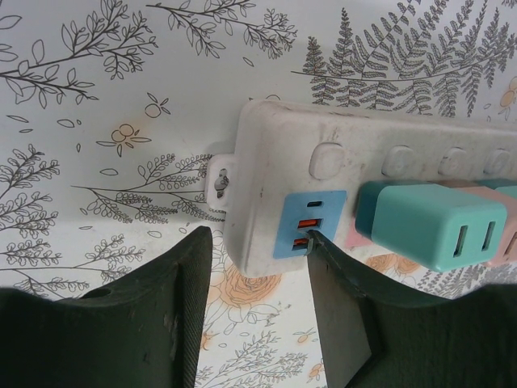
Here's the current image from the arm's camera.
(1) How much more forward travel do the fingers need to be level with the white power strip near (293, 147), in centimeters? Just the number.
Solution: 1.1
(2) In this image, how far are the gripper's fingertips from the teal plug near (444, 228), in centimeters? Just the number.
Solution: 7.6
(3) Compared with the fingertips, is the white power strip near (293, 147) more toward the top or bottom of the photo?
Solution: Top.
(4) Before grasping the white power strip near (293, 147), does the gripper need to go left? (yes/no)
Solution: No.
